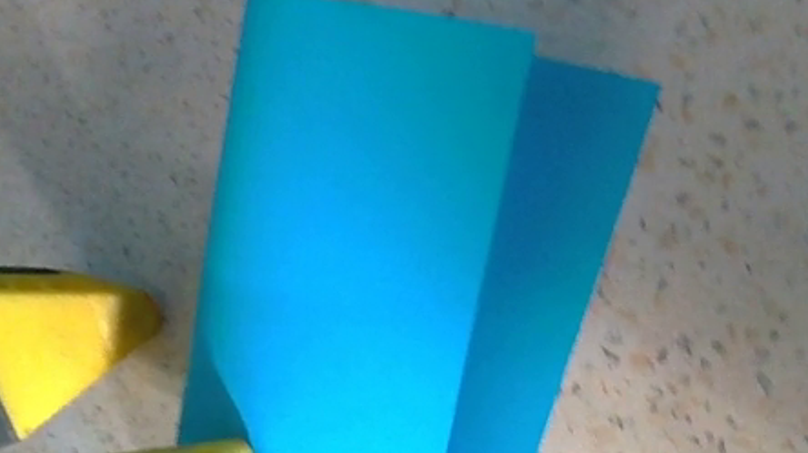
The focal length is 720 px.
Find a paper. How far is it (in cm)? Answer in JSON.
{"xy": [424, 177], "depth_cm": 14.7}
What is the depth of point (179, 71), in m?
0.24
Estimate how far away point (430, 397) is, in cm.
15.5
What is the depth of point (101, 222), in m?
0.28
